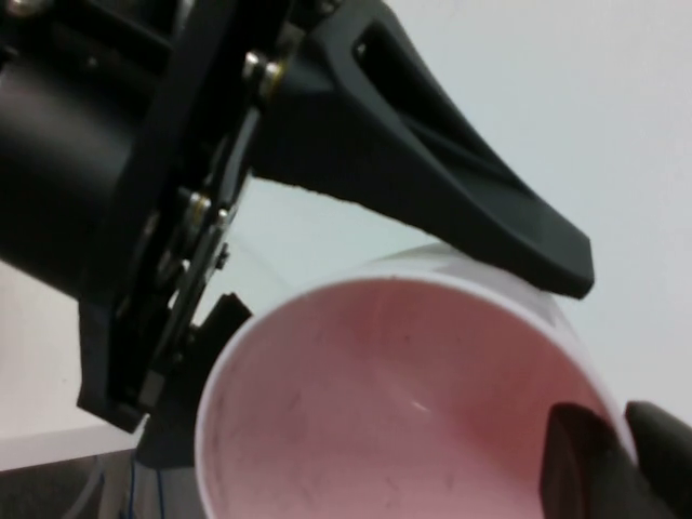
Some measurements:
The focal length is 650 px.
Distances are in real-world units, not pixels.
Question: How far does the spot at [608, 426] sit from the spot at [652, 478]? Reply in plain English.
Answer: I'd say 9 millimeters.

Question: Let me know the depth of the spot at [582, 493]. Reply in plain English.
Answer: Somewhere near 83 millimeters.

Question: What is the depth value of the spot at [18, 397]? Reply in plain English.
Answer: Approximately 658 millimeters.

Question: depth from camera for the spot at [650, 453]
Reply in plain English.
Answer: The spot at [650, 453] sits about 98 millimeters away.

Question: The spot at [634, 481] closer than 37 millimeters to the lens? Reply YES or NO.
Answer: NO.

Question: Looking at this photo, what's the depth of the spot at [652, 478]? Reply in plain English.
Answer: The depth is 97 millimeters.

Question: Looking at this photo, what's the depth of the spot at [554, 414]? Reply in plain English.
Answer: The spot at [554, 414] sits about 110 millimeters away.

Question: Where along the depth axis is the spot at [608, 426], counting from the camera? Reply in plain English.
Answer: I'd say 101 millimeters.

